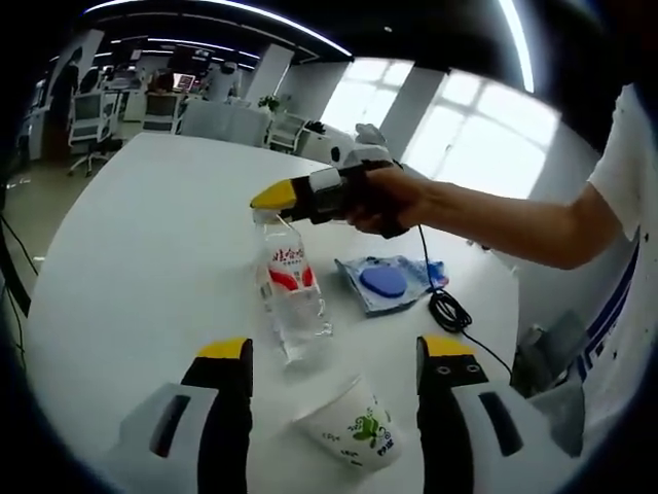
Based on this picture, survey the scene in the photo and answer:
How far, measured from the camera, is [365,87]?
3.23 metres

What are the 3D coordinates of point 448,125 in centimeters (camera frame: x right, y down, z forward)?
(150.8, -159.0, 224.8)

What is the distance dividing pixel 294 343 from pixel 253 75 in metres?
6.21

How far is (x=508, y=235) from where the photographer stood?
0.670 feet

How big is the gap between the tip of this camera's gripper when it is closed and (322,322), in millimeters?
89

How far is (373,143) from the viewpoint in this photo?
26.2 cm

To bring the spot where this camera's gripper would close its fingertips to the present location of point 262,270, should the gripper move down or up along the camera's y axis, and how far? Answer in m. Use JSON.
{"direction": "up", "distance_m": 0.027}

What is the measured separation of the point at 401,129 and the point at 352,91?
163.8 centimetres

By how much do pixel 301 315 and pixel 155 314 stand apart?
0.522ft

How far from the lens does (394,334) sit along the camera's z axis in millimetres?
296

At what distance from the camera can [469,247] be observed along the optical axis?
1.14m

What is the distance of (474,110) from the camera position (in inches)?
76.22

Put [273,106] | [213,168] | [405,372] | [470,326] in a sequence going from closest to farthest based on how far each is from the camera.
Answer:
[405,372] → [470,326] → [213,168] → [273,106]

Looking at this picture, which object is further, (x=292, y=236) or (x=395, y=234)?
(x=395, y=234)

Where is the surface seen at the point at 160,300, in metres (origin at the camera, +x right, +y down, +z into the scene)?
(-0.190, 0.059, 0.174)

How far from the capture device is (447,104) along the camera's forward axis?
86.54 inches

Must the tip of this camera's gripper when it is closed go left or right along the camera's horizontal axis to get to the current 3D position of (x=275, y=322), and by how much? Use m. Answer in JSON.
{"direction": "left", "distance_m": 0.055}

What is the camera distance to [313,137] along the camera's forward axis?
3.10 metres

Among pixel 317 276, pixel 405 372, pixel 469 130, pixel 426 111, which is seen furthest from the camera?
pixel 426 111

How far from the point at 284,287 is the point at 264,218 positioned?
0.08m

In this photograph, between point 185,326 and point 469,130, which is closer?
point 185,326

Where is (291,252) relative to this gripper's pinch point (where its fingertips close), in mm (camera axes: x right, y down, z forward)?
(-38, -44, 76)

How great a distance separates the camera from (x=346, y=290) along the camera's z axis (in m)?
0.34

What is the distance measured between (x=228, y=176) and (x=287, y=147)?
2.91 m

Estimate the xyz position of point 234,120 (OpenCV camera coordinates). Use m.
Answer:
(-0.478, -0.596, 0.833)

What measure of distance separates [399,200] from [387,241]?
1.117 ft

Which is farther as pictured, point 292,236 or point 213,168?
point 213,168
